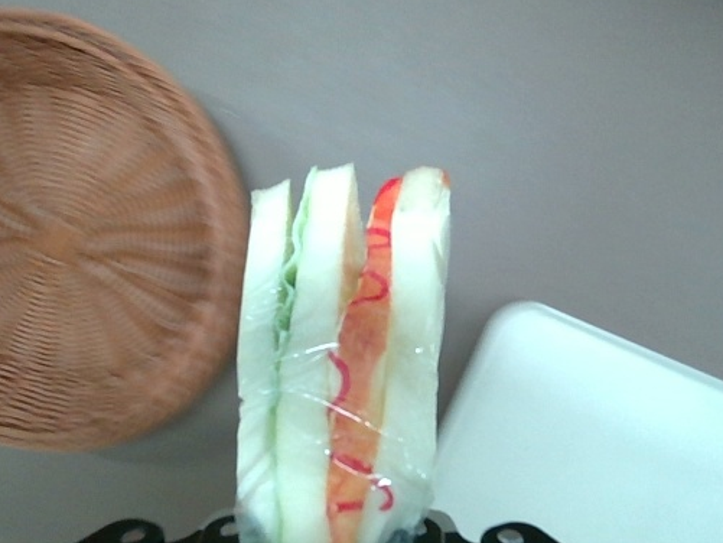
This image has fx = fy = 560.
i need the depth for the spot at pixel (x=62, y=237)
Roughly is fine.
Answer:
42 cm.
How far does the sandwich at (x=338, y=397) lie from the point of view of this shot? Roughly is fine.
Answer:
11 cm.
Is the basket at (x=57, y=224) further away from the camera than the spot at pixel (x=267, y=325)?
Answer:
Yep.
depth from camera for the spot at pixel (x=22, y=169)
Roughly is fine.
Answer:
42 cm.
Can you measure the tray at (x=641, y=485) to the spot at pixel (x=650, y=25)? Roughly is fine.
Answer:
36 cm.
